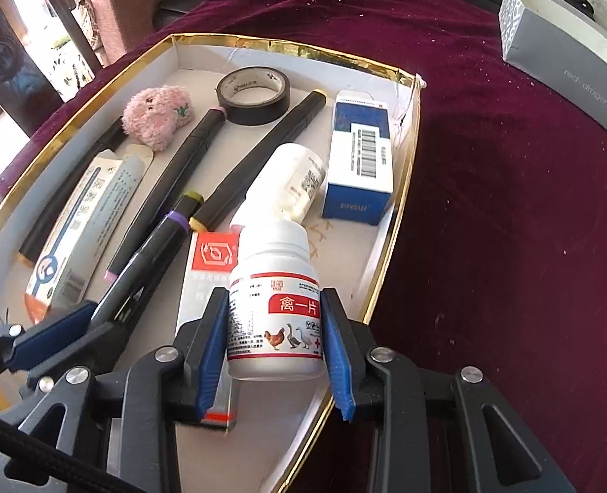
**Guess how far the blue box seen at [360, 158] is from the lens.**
6.1 inches

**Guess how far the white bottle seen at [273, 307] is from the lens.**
4.0 inches

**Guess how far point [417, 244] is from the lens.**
6.9 inches

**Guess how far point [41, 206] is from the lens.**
6.4 inches

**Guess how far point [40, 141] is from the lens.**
8.0 inches

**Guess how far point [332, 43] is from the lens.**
11.0 inches

